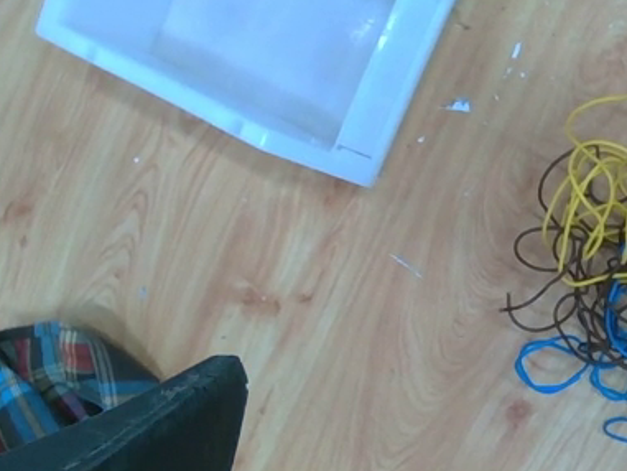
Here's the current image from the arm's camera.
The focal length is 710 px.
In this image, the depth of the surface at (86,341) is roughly 0.457 meters.
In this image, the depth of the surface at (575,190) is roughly 0.353 meters.
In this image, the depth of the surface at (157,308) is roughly 0.473 meters.
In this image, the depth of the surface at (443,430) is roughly 0.400 meters.
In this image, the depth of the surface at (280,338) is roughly 0.439 meters.
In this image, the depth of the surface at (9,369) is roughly 0.466 meters.
